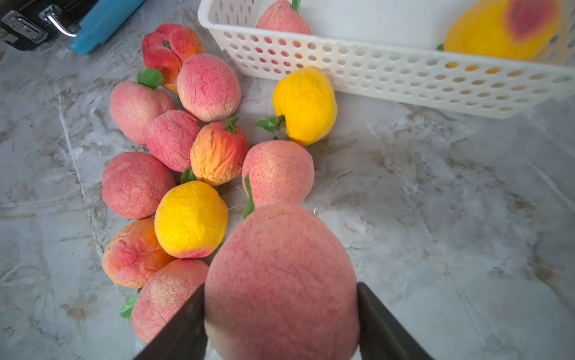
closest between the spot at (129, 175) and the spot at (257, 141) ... the spot at (129, 175)
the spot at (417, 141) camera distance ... 22cm
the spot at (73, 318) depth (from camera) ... 26cm
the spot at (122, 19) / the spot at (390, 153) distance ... 44cm
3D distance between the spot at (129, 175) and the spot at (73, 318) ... 21cm
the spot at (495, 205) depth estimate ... 20cm
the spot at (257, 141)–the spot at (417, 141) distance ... 19cm
